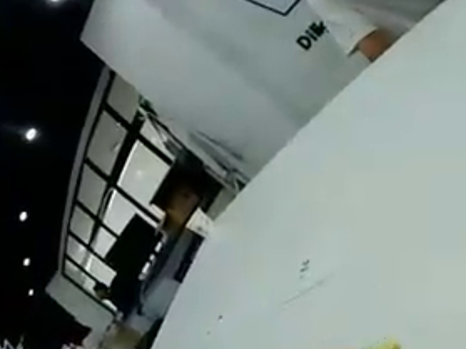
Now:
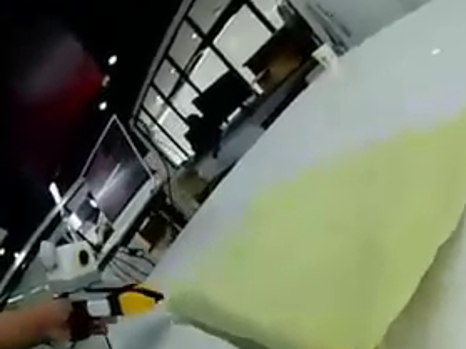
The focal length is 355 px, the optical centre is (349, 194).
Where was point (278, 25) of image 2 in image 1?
[172, 158]
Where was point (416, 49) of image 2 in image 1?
[274, 256]
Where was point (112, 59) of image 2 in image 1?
[23, 215]
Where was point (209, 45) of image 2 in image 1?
[114, 187]
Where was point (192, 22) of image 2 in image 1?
[93, 164]
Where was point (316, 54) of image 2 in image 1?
[193, 220]
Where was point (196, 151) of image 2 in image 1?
[121, 310]
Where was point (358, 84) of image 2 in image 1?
[222, 304]
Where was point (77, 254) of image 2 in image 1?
moved
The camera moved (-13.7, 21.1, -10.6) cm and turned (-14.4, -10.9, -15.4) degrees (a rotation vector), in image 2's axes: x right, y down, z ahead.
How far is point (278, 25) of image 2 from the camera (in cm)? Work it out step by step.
In image 1: (172, 158)
Lens distortion: too large to triangulate
Depth ≈ 363.2 cm
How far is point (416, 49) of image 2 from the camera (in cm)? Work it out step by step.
In image 1: (274, 256)
Lens distortion: too large to triangulate
Depth ≈ 60.0 cm
